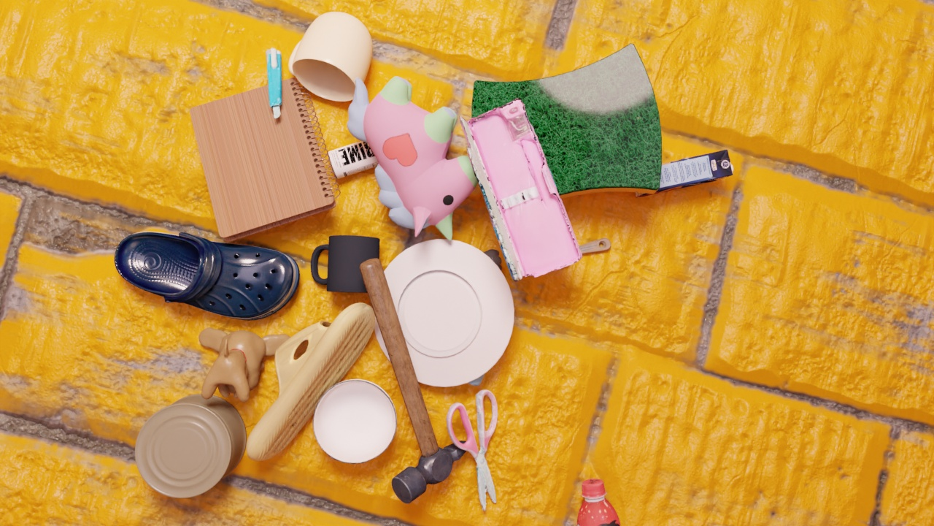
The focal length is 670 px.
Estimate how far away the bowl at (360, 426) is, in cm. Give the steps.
Opposite edges: (354, 379), (354, 463)
Physical size ≈ 11.8 cm
Size in pixels = 463 − 379 = 84 px
Distance from the camera = focal length × physical size ÷ size in pixels = 670 × 11.8 ÷ 84 = 94.1 cm
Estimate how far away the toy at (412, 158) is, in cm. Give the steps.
Opposite edges: (384, 86), (451, 239)
Physical size ≈ 22.6 cm
Size in pixels = √((451 − 384)² + (239 − 86)²) = 167 px
Distance from the camera = focal length × physical size ÷ size in pixels = 670 × 22.6 ÷ 167 = 90.7 cm
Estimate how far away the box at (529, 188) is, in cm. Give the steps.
Opposite edges: (491, 110), (548, 273)
Physical size ≈ 22.1 cm
Size in pixels = √((548 − 491)² + (273 − 110)²) = 173 px
Distance from the camera = focal length × physical size ÷ size in pixels = 670 × 22.1 ÷ 173 = 85.6 cm
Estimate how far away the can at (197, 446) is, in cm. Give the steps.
Opposite edges: (135, 446), (245, 446)
Physical size ≈ 15.0 cm
Size in pixels = 245 − 135 = 110 px
Distance from the camera = focal length × physical size ÷ size in pixels = 670 × 15.0 ÷ 110 = 91.4 cm
